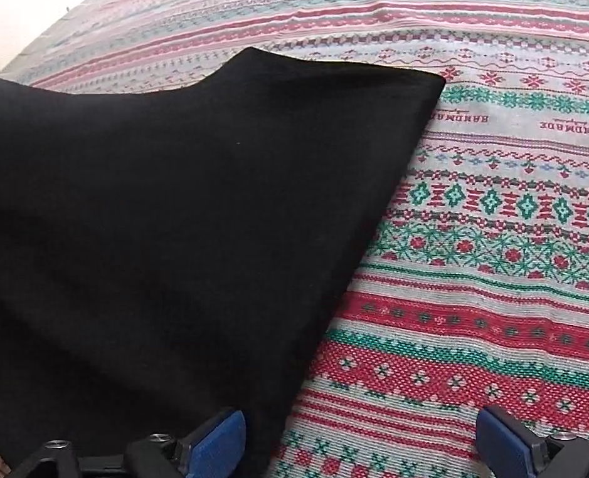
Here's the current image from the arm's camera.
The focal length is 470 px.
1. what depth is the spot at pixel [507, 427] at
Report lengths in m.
0.104 m.
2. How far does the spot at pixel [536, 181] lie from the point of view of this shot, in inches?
Looks like 7.9 in.
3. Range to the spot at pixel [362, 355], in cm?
Depth: 17.3 cm.
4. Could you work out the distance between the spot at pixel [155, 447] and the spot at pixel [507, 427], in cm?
Straight line: 8.6 cm.
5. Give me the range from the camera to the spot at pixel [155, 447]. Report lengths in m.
Depth: 0.089 m.
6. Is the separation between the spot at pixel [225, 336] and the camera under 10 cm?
nope
